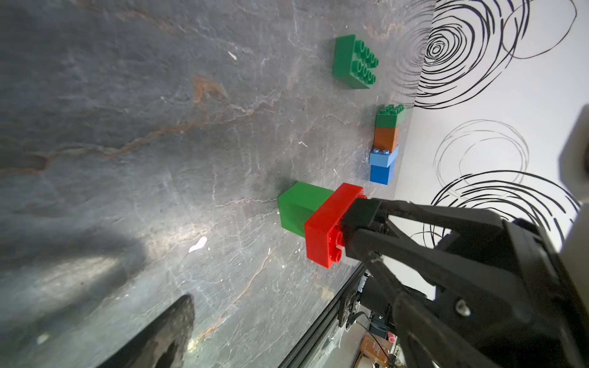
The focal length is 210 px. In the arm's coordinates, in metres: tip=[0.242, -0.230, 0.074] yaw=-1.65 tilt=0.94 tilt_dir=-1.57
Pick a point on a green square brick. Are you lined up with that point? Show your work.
Green square brick: pixel (391, 115)
Spot straight below the gripper: (209, 246)
Error right in the image ≈ 0.314 m
Error up in the image ≈ 0.052 m
Image right, in the arm's axes = (cos(yaw), sin(yaw)) = (cos(-1.65), sin(-1.65)) = (-0.079, -0.997)
Image up, in the arm's axes = (-sin(yaw), cos(yaw)) = (0.997, -0.079)
Move = error right * image right + error up * image up = 0.314 * (-0.079, -0.997) + 0.052 * (0.997, -0.079) = (0.027, -0.317) m
Goal = tip + move = (0.242, -0.230) + (0.027, -0.317) = (0.269, -0.547) m
Length of the move = sqrt(0.027^2 + (-0.317)^2) = 0.318 m
Lined up (within 0.02 m)? 0.318 >= 0.02, so no
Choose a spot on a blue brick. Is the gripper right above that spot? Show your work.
Blue brick: pixel (381, 159)
Spot straight below the gripper: (209, 246)
Error right in the image ≈ 0.303 m
Error up in the image ≈ -0.013 m, ignoring height (the point only appears above the landing spot because of the viewpoint)
Image right, in the arm's axes = (cos(yaw), sin(yaw)) = (cos(-1.65), sin(-1.65)) = (-0.079, -0.997)
Image up, in the arm's axes = (-sin(yaw), cos(yaw)) = (0.997, -0.079)
Move = error right * image right + error up * image up = 0.303 * (-0.079, -0.997) + (-0.013) * (0.997, -0.079) = (-0.037, -0.301) m
Goal = tip + move = (0.242, -0.230) + (-0.037, -0.301) = (0.205, -0.531) m
Length of the move = sqrt((-0.037)^2 + (-0.301)^2) = 0.303 m
Lined up (within 0.02 m)? 0.303 >= 0.02, so no
